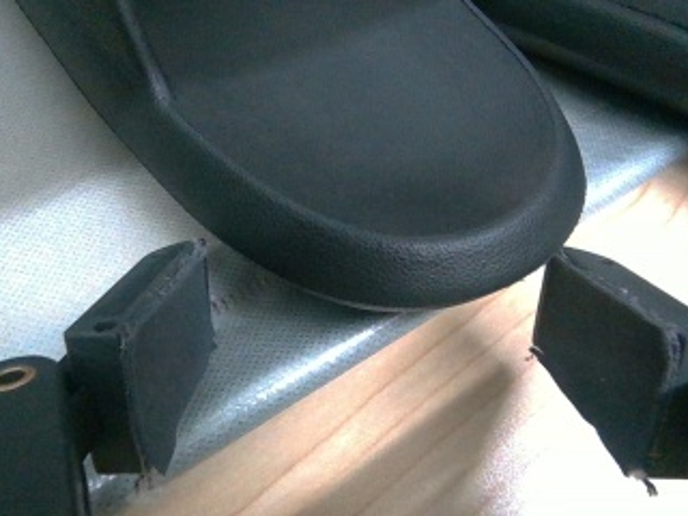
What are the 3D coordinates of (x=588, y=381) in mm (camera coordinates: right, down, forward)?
(41, 21, 80)

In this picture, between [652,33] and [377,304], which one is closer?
[377,304]

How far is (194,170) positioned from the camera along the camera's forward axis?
9.2cm

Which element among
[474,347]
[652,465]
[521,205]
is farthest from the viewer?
[474,347]

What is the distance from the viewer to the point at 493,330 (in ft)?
0.38

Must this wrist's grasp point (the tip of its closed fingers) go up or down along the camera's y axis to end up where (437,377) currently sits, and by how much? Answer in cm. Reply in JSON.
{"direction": "down", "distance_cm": 2.1}

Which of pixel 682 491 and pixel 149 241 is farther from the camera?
pixel 149 241

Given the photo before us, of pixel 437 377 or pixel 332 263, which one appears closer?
pixel 332 263

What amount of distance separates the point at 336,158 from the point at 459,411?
6.1cm

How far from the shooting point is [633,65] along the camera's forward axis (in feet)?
0.44

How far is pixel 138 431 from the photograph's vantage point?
0.203ft

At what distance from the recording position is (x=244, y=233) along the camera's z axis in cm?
8.9

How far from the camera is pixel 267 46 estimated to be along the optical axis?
0.11 metres

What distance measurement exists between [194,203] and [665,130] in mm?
141

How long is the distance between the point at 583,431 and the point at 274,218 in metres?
0.08

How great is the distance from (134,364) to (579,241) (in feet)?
0.39

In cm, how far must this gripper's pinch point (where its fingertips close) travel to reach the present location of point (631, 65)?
10.0

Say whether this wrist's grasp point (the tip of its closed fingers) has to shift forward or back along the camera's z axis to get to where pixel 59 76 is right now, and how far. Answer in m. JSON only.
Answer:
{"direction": "forward", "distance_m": 0.029}

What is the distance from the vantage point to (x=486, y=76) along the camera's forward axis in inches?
4.32

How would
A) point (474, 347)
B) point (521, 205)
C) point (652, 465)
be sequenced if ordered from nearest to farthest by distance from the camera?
point (652, 465), point (521, 205), point (474, 347)

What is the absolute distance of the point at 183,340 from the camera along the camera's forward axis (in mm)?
75

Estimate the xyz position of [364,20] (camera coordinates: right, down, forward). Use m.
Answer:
(0.005, -0.060, 0.116)

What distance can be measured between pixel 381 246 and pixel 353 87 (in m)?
0.04

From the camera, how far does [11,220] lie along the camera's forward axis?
11.4 centimetres

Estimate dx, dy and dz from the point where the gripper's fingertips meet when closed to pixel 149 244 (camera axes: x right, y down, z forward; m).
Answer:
(-0.055, -0.010, 0.001)

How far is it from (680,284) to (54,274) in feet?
0.53

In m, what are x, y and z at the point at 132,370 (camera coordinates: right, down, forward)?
(-0.027, 0.015, 0.059)
